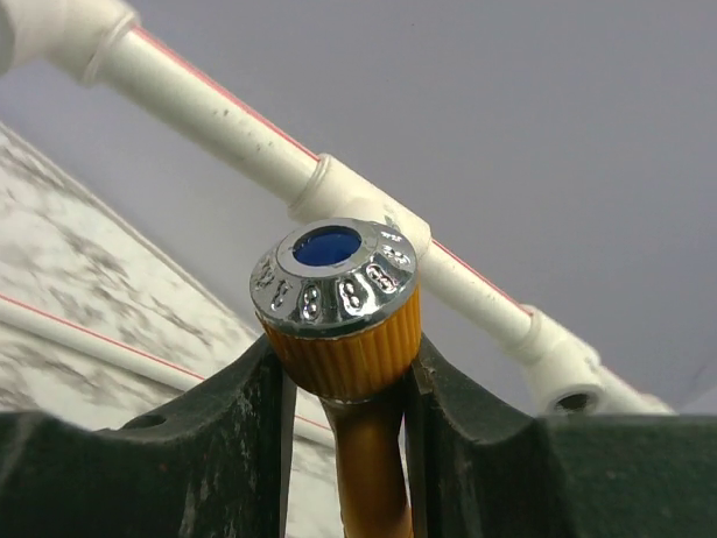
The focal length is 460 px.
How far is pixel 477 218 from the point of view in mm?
576

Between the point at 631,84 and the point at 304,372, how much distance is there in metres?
0.535

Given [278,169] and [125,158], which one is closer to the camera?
[278,169]

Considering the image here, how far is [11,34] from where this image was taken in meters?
0.131

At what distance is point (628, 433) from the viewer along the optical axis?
3.2cm

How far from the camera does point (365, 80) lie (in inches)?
21.43

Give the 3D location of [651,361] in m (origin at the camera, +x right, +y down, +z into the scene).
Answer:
(0.391, 0.124, 0.596)

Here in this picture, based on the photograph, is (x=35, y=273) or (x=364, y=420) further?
(x=35, y=273)

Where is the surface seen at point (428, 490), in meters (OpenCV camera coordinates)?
(0.011, 0.036, 0.073)

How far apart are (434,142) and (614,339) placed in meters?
0.353

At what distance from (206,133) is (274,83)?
432 mm

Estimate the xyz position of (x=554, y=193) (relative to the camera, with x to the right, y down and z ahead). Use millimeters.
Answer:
(235, -90, 544)

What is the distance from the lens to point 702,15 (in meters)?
0.447

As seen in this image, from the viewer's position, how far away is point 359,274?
0.315 feet

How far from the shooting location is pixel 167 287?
651 millimetres

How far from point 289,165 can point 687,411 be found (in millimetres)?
678

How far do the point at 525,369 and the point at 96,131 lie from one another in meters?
0.660

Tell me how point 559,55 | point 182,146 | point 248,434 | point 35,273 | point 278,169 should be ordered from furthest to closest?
point 182,146 → point 35,273 → point 559,55 → point 278,169 → point 248,434

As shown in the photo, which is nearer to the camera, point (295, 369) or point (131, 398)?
point (295, 369)

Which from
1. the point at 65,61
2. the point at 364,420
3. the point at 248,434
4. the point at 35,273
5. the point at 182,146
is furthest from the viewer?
the point at 182,146

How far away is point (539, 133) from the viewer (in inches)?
20.56

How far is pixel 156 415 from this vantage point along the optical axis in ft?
0.255

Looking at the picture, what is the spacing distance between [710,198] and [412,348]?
565 mm
